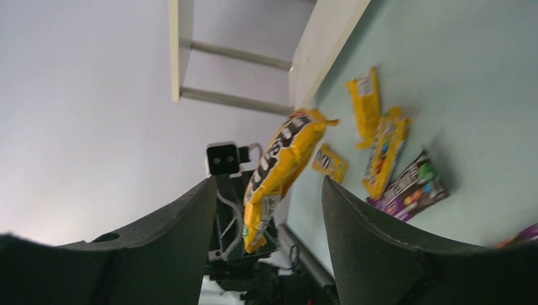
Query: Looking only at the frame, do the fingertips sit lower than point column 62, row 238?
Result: No.
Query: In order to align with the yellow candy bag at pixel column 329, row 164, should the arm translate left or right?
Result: The answer is right.
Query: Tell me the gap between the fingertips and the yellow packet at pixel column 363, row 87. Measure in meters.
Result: That's about 0.351 meters.
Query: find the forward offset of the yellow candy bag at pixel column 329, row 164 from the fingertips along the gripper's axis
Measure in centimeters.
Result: 24.4 centimeters ahead.
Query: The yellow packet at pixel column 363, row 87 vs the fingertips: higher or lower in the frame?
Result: In the frame, the yellow packet at pixel column 363, row 87 appears higher than the fingertips.
